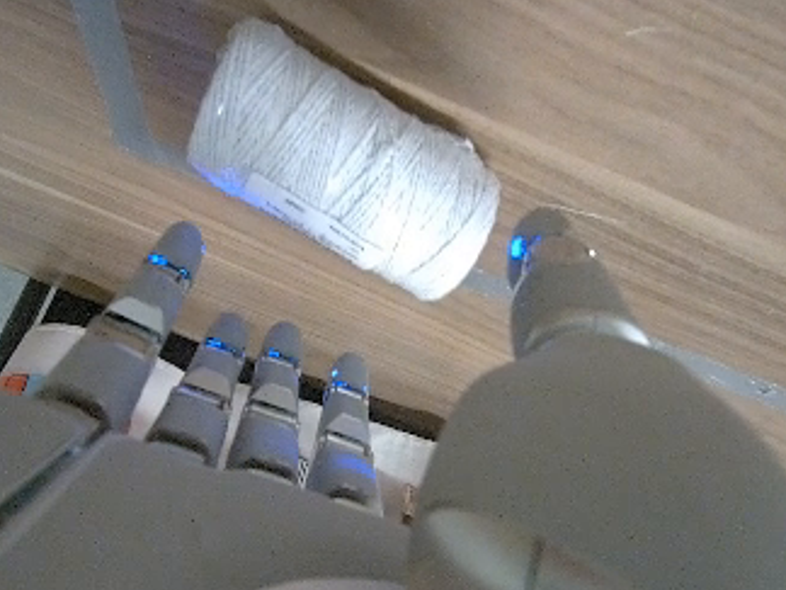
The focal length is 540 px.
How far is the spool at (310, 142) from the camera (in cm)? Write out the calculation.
Real span ≈ 9.8 cm
Opposite edges: (208, 85), (485, 241)
Apparent span = √((485 − 208)² + (241 − 85)²) = 318 px
Distance = focal length × real span / apparent span = 540 × 9.8 / 318 = 16.6 cm
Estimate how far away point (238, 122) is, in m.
0.160
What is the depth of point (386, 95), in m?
0.191
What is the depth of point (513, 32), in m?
0.158
